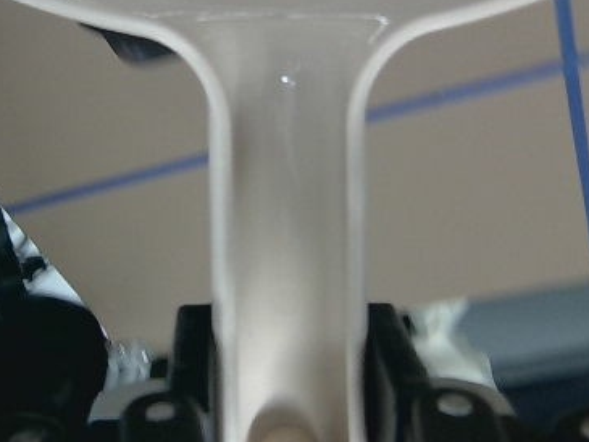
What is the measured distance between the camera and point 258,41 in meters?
0.145

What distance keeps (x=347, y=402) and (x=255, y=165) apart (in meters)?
0.047

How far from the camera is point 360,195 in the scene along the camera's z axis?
144mm

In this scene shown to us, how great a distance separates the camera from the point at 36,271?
0.805m

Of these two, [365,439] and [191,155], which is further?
[191,155]

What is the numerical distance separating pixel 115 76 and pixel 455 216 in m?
0.300

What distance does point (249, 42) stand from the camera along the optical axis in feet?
0.475

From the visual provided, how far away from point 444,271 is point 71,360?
46.0 centimetres

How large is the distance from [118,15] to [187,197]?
1.609 ft

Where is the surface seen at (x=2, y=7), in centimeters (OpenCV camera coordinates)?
(-20.0, -14.6, 49.4)

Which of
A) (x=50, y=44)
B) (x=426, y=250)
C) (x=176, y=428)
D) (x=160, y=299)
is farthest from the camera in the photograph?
(x=160, y=299)

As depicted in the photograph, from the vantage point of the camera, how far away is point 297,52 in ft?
0.473

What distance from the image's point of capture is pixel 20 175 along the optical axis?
61.3 cm

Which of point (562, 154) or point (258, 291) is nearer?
point (258, 291)

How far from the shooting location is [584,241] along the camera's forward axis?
2.162ft

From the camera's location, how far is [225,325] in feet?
0.468

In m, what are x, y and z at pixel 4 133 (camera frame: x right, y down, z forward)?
(-0.229, -0.069, 0.578)

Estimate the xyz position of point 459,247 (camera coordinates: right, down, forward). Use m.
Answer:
(0.141, 0.022, 0.667)

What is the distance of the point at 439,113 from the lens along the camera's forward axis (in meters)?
0.560

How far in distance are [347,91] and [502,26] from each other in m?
0.399

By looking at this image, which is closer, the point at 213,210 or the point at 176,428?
the point at 176,428

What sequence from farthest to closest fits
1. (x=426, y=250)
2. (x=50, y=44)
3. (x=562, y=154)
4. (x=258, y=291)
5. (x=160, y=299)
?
(x=160, y=299) > (x=426, y=250) > (x=562, y=154) > (x=50, y=44) > (x=258, y=291)

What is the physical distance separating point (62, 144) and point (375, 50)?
0.487 m
